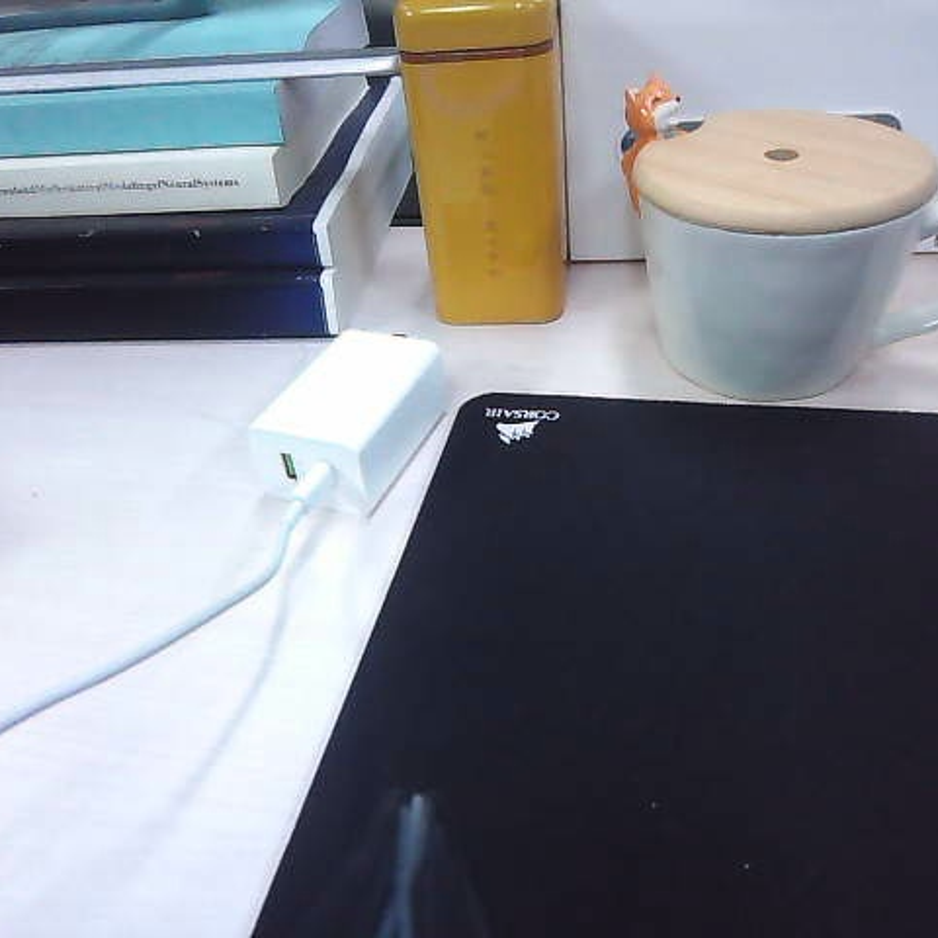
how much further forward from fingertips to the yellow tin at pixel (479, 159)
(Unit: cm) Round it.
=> 31
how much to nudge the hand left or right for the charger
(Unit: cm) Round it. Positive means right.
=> -5
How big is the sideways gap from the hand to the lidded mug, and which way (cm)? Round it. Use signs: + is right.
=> +10
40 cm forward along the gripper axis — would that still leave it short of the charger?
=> no
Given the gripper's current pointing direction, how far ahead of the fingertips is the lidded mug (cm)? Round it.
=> 23
